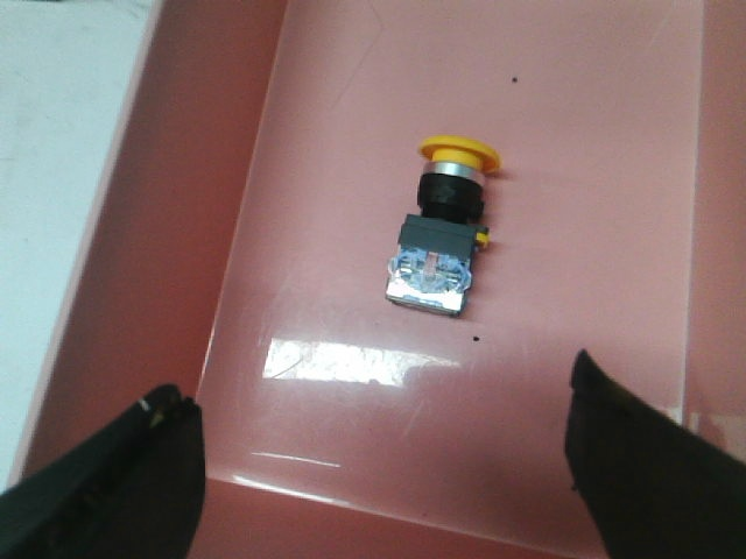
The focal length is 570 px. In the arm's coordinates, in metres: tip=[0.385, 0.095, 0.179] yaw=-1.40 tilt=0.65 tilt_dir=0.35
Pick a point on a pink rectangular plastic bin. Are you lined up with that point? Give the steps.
Pink rectangular plastic bin: at (377, 427)
Going straight down, the gripper lands at: (428, 428)
Gap right in the picture ≈ -0.023 m
Gap up in the picture ≈ 0.001 m
Picture right, in the arm's axes = (cos(yaw), sin(yaw)) = (cos(-1.40), sin(-1.40)) = (0.170, -0.985)
Picture up, in the arm's axes = (-sin(yaw), cos(yaw)) = (0.985, 0.170)
Move = gap right × picture right + gap up × picture up = -0.023 × (0.170, -0.985) + 0.001 × (0.985, 0.170) = (-0.003, 0.023) m
New position = tip + move = (0.385, 0.095) + (-0.003, 0.023) = (0.382, 0.118) m
Length of the move = √((-0.003)² + 0.023²) = 0.023 m
Lined up (within 0.02 m)? 0.023 ≥ 0.02, so no
